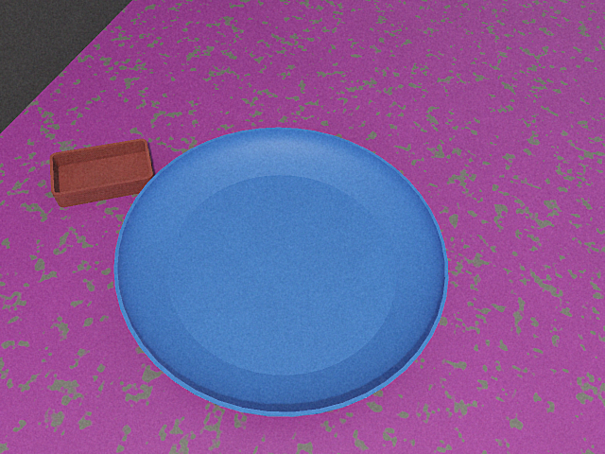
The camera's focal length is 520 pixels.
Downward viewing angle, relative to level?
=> 56 deg.
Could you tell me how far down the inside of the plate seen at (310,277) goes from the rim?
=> 2.1 cm.
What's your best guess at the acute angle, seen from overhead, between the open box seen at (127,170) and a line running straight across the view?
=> 17 deg.
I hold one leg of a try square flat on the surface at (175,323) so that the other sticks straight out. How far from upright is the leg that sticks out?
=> 21 deg.
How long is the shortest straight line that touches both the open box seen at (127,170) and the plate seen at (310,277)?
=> 1.0 cm.
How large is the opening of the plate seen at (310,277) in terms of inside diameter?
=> 20.3 cm.
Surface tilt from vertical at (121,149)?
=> 1 deg.
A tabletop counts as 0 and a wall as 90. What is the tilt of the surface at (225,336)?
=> 0 deg.
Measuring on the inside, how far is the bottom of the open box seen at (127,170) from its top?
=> 1.2 cm.
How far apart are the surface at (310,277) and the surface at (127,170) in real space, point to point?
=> 15.8 cm.
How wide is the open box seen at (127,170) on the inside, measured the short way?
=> 3.5 cm.
